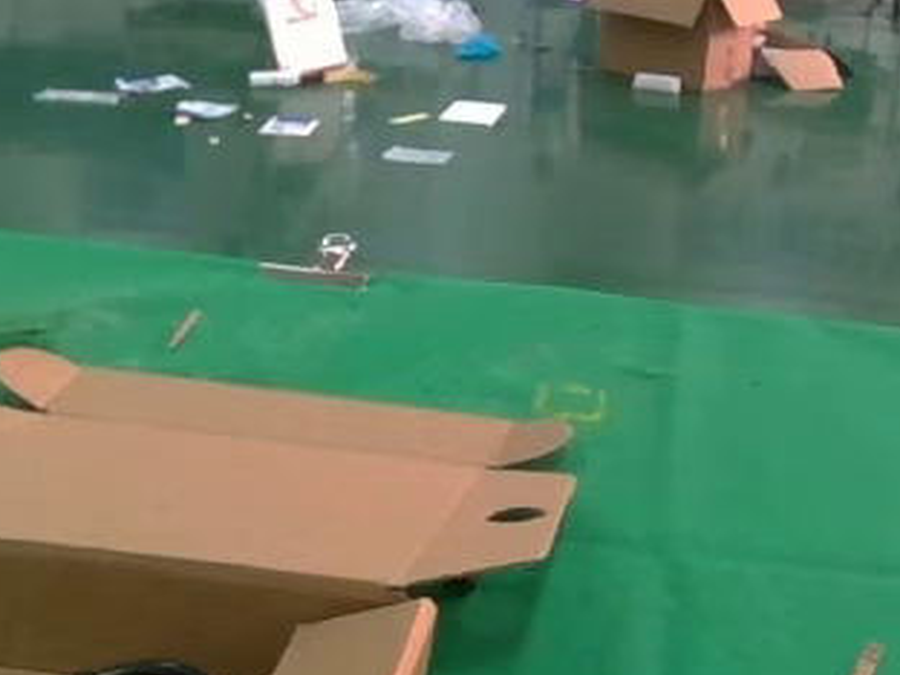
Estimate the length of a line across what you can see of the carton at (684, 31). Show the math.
Physical size ≈ 57.2 cm
Edges: (601, 23), (753, 38)
Size in pixels = sqrt((753 - 601)^2 + (38 - 23)^2) = 153 px
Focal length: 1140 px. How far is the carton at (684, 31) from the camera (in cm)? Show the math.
Distance from the camera = focal length * physical size / size in pixels = 1140 * 57.2 / 153 = 426.2 cm
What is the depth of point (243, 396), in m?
0.60
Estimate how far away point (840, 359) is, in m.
0.69
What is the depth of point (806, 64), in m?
4.26
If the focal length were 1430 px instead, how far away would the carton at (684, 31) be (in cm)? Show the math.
Distance from the camera = focal length * physical size / size in pixels = 1430 * 57.2 / 153 = 534.6 cm
